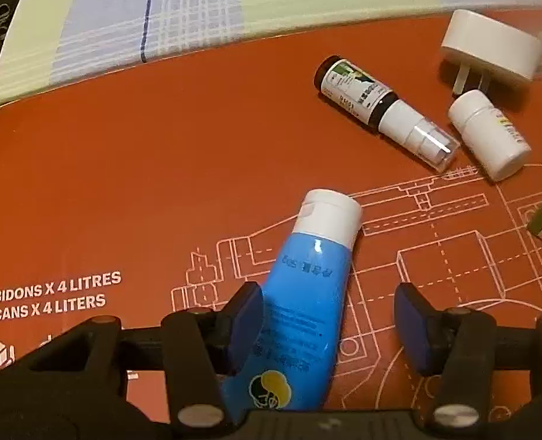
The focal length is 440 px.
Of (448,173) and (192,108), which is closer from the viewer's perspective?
(448,173)

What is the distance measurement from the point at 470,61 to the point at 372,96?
0.06m

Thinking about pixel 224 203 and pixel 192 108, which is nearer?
pixel 224 203

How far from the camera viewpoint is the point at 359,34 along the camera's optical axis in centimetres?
27.0

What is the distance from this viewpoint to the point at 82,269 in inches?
8.52

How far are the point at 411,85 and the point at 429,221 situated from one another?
9.3cm

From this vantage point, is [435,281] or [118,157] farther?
[118,157]

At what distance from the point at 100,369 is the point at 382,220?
0.538 ft

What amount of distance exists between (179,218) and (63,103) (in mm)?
132

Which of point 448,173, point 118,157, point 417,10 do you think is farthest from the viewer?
point 417,10

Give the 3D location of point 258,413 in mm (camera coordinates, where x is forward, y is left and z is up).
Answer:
(65, 3, -31)

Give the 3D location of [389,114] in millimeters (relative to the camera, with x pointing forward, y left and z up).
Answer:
(217, -62, 55)

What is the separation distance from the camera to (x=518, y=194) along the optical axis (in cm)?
20.9

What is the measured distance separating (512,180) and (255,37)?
0.620 feet

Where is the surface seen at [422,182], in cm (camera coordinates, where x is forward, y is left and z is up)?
(21.9, -7.9, 1.9)

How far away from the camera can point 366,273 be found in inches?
7.93

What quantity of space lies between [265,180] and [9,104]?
0.698ft

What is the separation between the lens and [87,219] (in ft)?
0.75

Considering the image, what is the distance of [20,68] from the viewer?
0.29 m

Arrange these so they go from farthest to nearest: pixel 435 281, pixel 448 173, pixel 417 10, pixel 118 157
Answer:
pixel 417 10
pixel 118 157
pixel 448 173
pixel 435 281

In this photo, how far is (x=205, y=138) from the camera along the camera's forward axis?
0.802 ft

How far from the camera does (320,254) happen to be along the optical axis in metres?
0.18

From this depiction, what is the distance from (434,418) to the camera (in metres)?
0.06
